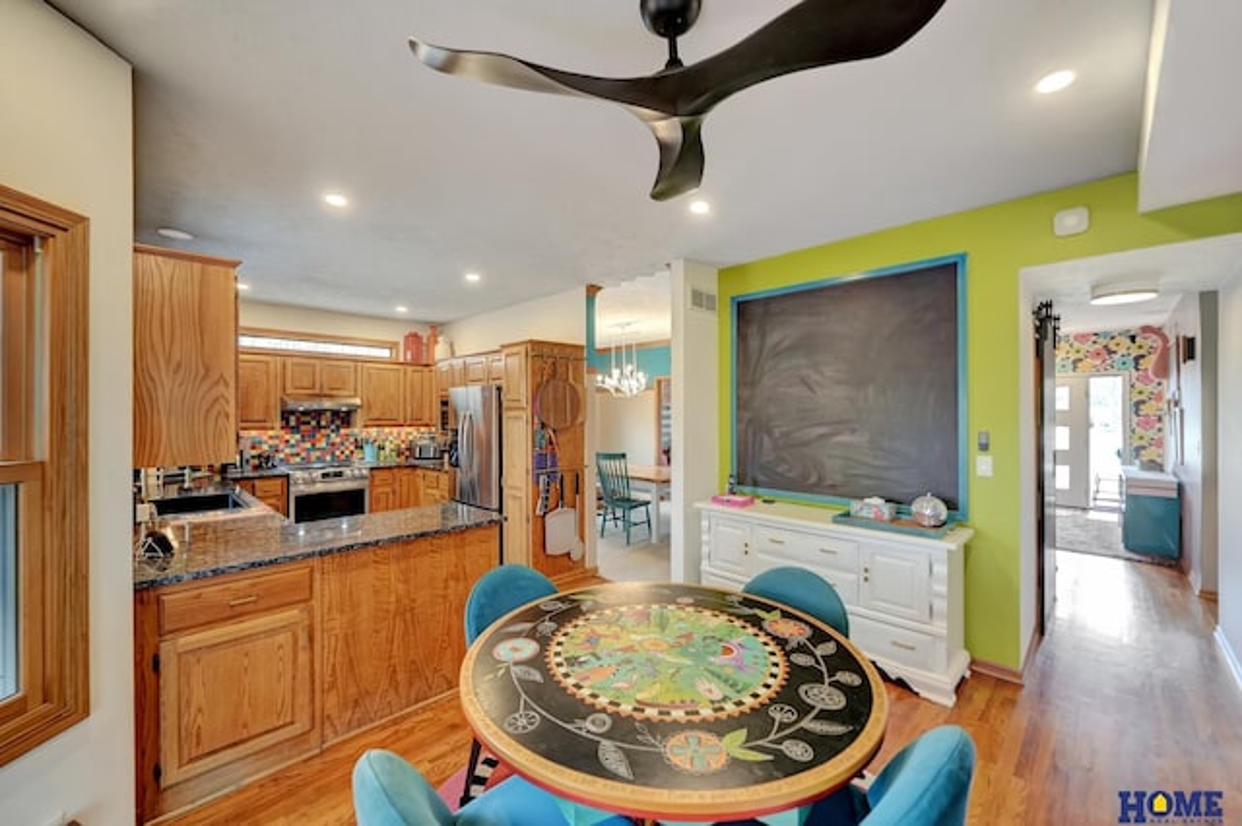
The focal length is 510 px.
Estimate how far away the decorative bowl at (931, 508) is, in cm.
278.3
